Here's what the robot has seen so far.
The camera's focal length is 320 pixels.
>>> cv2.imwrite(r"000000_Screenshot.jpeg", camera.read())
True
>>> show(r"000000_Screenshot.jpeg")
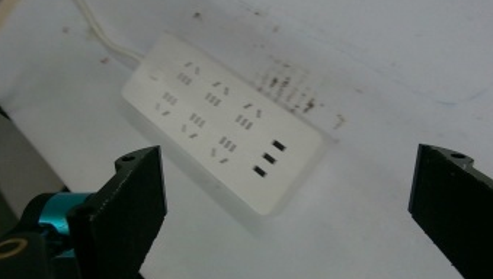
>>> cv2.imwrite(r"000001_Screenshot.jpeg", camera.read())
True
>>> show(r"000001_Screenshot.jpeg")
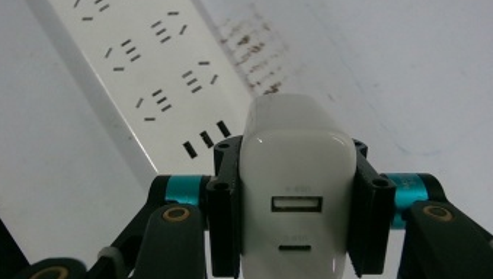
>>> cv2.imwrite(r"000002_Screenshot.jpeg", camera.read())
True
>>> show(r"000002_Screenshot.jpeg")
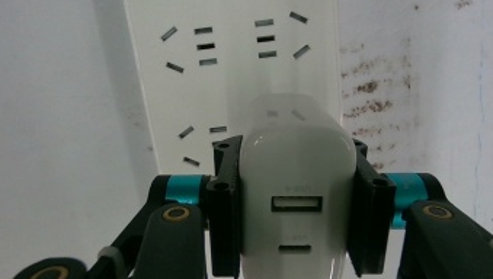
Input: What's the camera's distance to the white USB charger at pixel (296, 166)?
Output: I'd say 8.3 cm.
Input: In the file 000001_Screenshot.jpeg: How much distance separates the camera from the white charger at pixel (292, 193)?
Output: Close to 8.5 cm.
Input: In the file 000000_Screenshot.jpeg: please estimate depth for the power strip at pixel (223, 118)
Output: I'd say 30.0 cm.
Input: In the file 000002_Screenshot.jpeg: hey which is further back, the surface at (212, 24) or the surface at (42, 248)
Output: The surface at (42, 248) is further away.
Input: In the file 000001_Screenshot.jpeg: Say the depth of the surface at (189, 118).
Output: 22.6 cm.
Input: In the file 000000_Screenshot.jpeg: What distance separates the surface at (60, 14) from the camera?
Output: That's 45.9 cm.
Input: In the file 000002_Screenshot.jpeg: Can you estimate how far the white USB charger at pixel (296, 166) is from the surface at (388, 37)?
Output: Straight line: 11.2 cm.
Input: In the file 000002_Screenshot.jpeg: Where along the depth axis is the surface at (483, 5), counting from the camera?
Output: About 15.4 cm.
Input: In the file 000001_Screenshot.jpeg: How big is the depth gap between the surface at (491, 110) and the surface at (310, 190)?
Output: 17.0 cm.
